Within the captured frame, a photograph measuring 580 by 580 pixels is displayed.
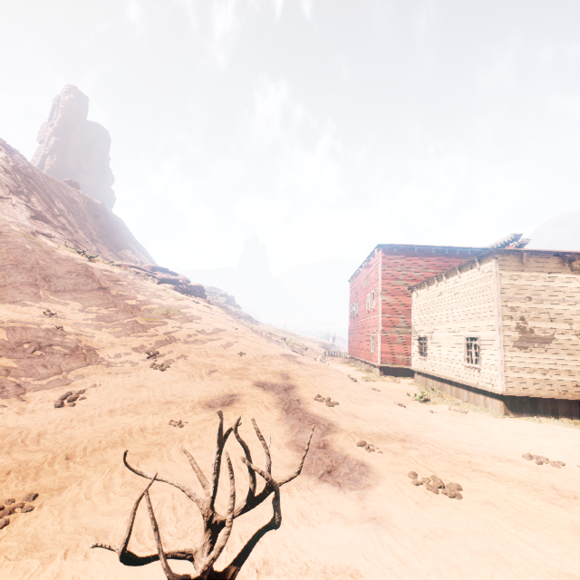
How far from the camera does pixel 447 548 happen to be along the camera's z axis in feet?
12.4

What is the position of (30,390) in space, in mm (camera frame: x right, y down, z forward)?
(-6928, 2672, 7738)

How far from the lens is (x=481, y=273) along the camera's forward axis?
1398 centimetres

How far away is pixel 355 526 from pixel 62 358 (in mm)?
9808

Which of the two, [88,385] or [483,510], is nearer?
[483,510]

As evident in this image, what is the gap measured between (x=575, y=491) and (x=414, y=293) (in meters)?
17.6

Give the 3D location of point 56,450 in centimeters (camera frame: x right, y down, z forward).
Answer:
(-453, 312, 562)

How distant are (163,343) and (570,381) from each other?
55.9ft

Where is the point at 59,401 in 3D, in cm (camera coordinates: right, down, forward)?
(-589, 284, 741)

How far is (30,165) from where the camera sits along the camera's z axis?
4234cm

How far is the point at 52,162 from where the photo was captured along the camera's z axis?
2635 inches

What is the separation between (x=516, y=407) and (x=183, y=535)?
13855mm

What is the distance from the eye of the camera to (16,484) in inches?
179

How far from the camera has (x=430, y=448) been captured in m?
7.03

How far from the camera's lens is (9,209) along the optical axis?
917 inches

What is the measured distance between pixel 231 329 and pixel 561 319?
1515cm

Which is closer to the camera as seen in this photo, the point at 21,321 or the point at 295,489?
the point at 295,489

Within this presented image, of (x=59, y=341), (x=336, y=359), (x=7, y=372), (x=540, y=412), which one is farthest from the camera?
(x=336, y=359)

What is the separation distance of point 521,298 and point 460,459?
9527 millimetres

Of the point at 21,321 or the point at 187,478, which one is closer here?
the point at 187,478

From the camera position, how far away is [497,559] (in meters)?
3.67

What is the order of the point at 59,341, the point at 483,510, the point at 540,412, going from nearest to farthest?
the point at 483,510
the point at 59,341
the point at 540,412

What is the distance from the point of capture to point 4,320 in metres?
9.62
